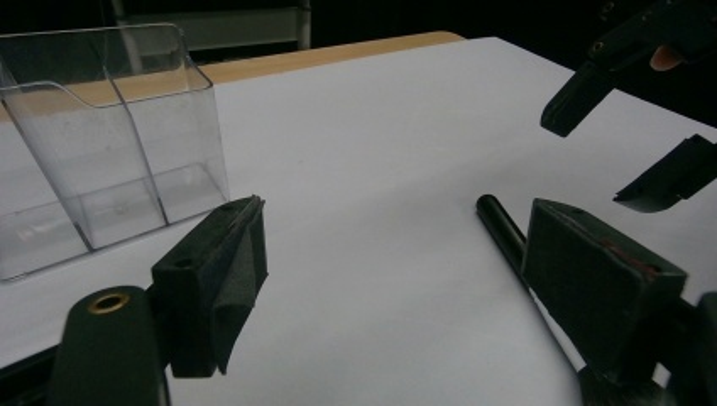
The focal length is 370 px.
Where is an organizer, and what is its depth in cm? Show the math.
Pixel: (112, 171)
Endpoints: (98, 29), (115, 243)
Size in pixels = sqrt((115 - 98)^2 + (243 - 29)^2) = 215 px
Real size: about 11.9 cm
Distance = focal length * real size / size in pixels = 370 * 11.9 / 215 = 20.5 cm
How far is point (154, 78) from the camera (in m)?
0.22
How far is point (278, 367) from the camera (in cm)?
17.2
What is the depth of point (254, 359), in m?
0.17
